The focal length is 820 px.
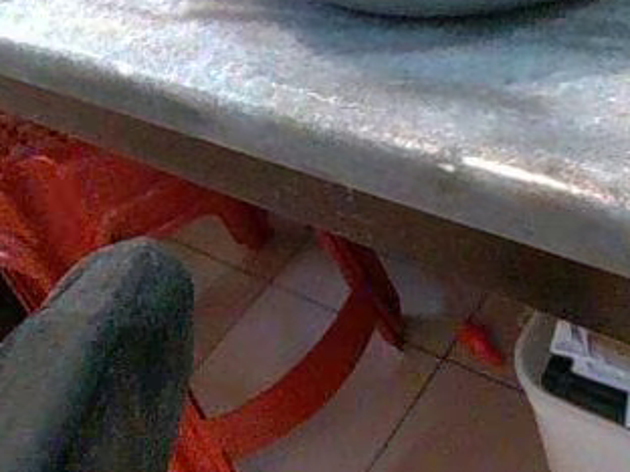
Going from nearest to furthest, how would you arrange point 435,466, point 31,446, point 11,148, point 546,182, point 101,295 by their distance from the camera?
point 31,446 → point 101,295 → point 546,182 → point 11,148 → point 435,466

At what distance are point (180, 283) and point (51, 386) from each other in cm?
3.1

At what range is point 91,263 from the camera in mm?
93

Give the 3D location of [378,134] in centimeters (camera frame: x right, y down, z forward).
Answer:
(1.2, -1.9, 15.5)

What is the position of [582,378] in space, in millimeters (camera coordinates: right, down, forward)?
(203, 108, 610)

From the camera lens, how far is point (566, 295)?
14.9 cm

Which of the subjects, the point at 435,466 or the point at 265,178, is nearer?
the point at 265,178

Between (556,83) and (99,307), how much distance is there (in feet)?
0.33

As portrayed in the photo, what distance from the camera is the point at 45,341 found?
0.07 metres

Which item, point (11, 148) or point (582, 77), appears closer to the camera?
point (582, 77)

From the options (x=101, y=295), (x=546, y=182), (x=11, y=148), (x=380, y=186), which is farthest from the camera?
(x=11, y=148)

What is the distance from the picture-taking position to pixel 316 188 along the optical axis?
181 mm

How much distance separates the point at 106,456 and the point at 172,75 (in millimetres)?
130

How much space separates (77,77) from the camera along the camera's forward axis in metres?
0.21

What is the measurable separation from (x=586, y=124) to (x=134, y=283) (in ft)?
0.28

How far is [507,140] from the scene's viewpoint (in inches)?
5.58

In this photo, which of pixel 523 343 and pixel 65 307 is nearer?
pixel 65 307

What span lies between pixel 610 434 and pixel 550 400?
52 millimetres

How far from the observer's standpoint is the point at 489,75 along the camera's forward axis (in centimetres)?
15.5

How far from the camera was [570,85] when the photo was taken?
0.15 m

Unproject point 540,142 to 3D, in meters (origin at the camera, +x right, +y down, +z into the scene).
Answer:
(0.039, -0.016, 0.139)

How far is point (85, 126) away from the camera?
0.23m
